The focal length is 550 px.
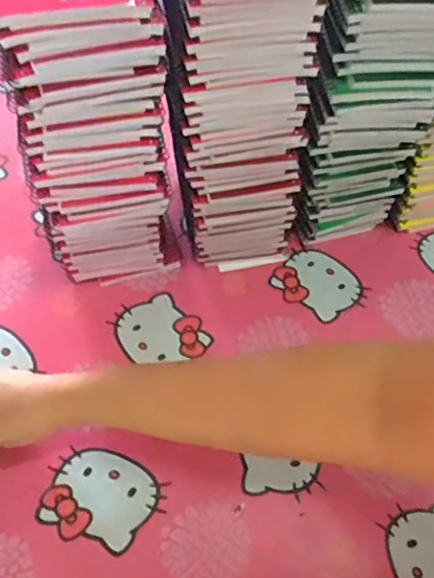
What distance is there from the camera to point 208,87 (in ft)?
1.23

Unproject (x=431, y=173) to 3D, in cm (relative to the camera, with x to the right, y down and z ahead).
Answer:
(20.9, -11.3, 51.9)

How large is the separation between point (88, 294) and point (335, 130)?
0.28 m

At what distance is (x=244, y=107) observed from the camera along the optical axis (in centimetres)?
39.3

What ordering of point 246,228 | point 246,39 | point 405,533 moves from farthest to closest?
1. point 246,228
2. point 405,533
3. point 246,39

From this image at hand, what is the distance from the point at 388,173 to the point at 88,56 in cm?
29.7

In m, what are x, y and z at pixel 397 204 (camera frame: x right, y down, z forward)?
(0.187, -0.088, 0.553)

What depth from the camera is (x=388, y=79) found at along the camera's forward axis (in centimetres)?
39.9

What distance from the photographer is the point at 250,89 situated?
381 millimetres

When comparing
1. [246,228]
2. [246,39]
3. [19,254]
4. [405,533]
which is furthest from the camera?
[19,254]

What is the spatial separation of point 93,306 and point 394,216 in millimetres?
324

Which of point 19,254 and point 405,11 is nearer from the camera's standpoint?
point 405,11

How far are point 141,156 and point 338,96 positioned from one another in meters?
0.15

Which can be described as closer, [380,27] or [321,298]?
[380,27]

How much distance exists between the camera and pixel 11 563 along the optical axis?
1.374 feet

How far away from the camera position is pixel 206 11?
334 mm

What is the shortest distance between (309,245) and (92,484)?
31.1 centimetres

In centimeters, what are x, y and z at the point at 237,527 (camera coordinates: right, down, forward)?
(1.7, 18.6, 43.3)

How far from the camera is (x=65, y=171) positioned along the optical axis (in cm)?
40.7

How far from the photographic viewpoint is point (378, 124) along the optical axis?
1.414 feet

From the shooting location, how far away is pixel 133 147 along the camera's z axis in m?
0.40

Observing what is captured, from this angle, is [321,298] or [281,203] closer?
[281,203]

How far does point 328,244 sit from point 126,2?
0.34 metres
